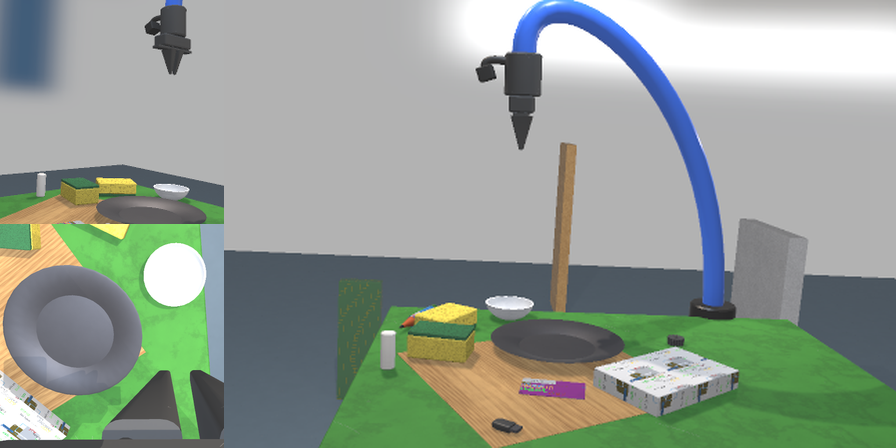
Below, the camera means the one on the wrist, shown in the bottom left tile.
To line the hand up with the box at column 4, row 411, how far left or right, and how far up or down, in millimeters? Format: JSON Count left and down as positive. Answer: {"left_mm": 259, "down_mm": 204}
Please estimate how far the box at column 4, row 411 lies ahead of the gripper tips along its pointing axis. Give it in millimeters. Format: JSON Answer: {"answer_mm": 273}
